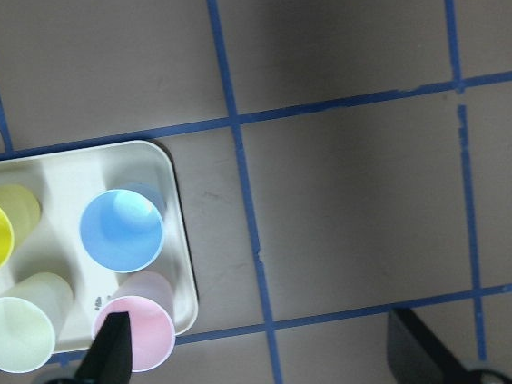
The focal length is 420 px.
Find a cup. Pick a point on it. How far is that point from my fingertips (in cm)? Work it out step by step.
Where the fingertips would meet: at (256, 318), depth ~ 16.0 cm
Cup: at (16, 327), depth ~ 40.3 cm
Ahead = object depth - fingertip depth = 40.3 - 16.0 = 24.3 cm
Right of the fingertips ~ -21.1 cm
Down from the fingertips ~ 9.5 cm
Distance = sqrt(ahead**2 + right**2 + down**2) = sqrt(24.3**2 + (-21.1)**2 + 9.5**2) = 33.6 cm
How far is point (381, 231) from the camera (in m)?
0.470
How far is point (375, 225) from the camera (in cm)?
46.9
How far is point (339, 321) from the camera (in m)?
0.487
